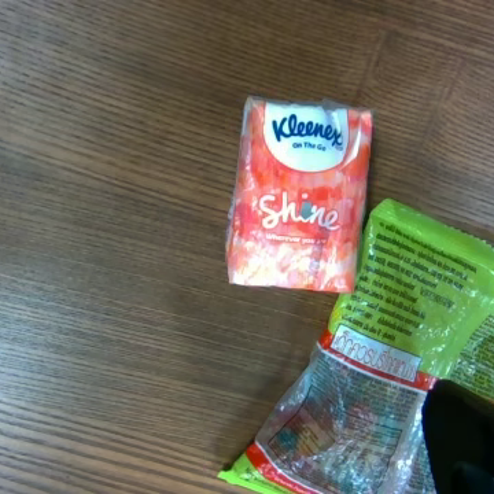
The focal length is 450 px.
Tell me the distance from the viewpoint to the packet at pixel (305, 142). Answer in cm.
17 cm
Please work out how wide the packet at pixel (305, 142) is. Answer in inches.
2 in
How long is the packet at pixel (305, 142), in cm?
7 cm
